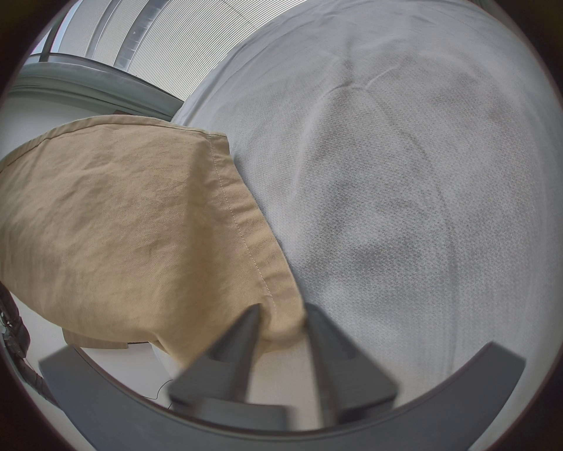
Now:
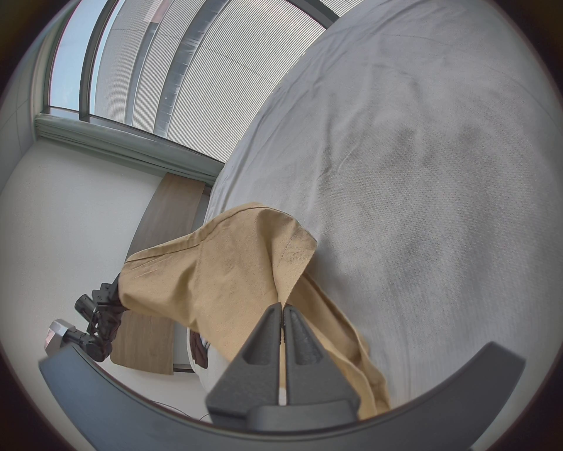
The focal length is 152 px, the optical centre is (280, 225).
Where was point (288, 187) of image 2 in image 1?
[271, 107]
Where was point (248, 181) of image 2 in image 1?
[210, 111]
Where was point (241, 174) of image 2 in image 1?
[202, 106]
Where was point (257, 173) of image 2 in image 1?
[223, 100]
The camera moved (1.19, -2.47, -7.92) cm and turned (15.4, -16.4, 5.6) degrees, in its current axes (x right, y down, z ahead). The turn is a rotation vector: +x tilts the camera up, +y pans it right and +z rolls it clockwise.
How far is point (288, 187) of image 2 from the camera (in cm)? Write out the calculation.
Same point in image 1: (271, 107)
Lens distortion: too large to triangulate
Depth ≈ 25.1 cm
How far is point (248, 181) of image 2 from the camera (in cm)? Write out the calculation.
Same point in image 1: (210, 111)
Lens distortion: too large to triangulate
Depth ≈ 44.9 cm
